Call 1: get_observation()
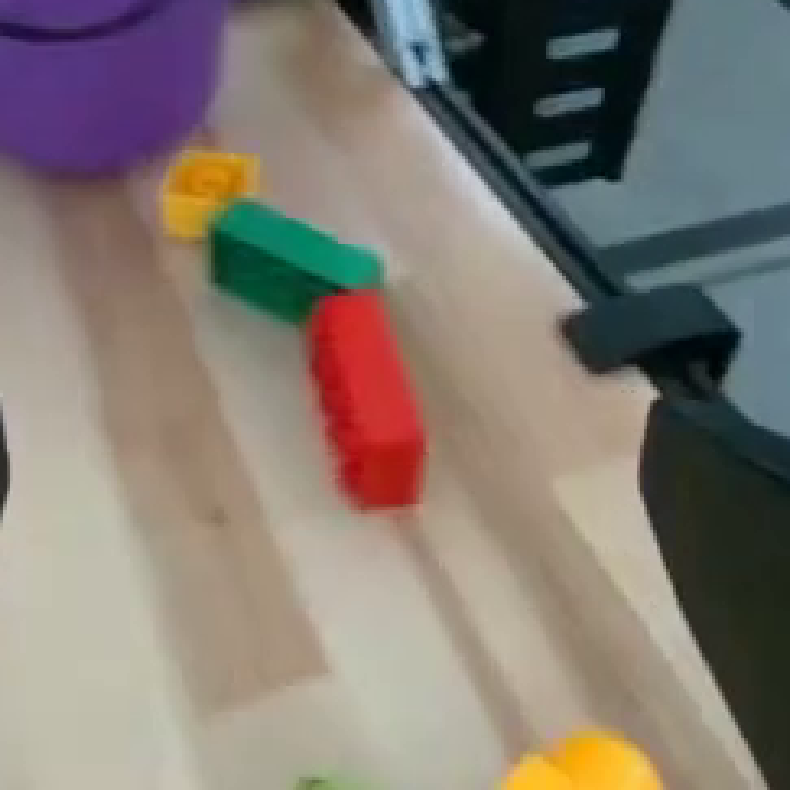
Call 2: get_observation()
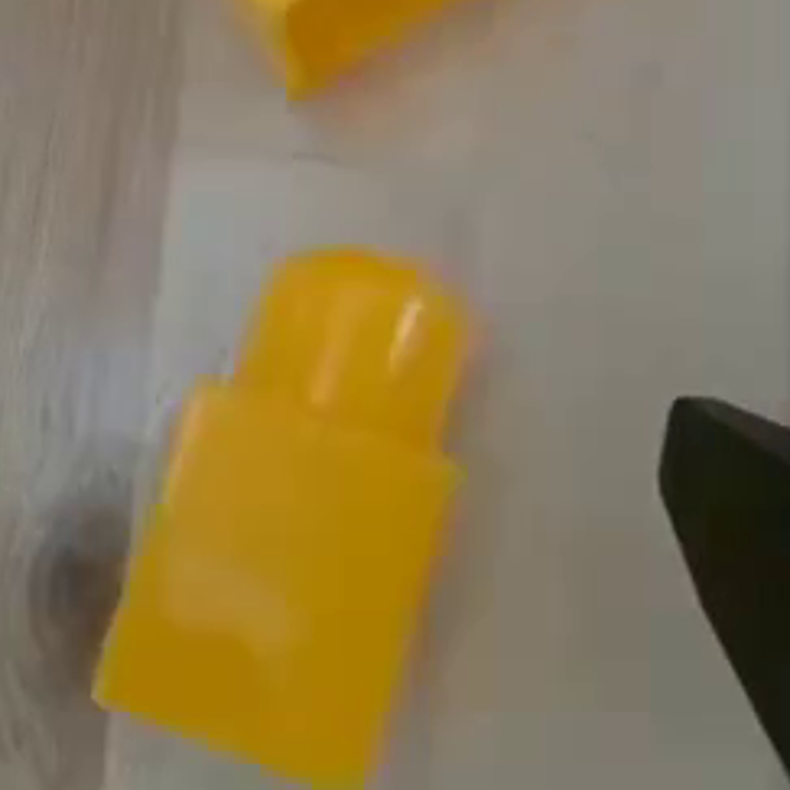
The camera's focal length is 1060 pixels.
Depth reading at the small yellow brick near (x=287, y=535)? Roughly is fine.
12 centimetres
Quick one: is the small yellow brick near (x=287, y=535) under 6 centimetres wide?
Yes
